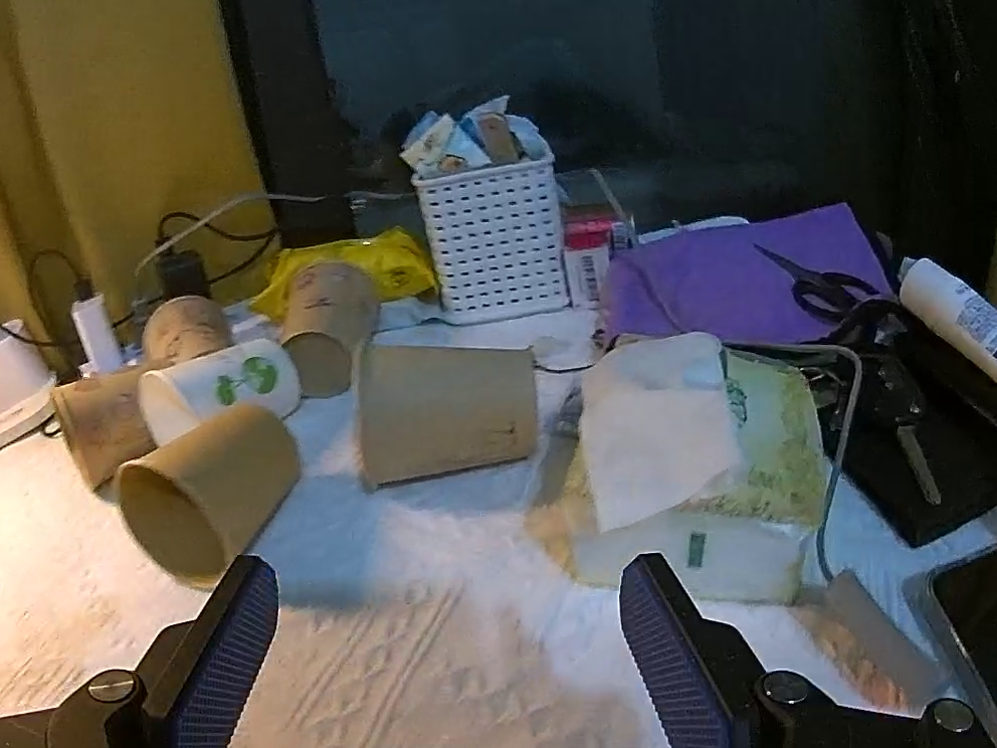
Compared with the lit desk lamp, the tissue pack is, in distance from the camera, closer.
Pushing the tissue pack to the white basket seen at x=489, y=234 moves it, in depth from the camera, farther
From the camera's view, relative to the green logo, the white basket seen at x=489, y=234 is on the right.
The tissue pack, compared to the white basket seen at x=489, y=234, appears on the right side in the image.
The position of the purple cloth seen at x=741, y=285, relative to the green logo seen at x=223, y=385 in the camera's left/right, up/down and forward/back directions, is 320 mm right, 67 mm up and 32 mm forward.
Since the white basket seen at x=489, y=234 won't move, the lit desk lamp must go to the right in the image to meet it.
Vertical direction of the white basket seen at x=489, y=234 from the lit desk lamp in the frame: up
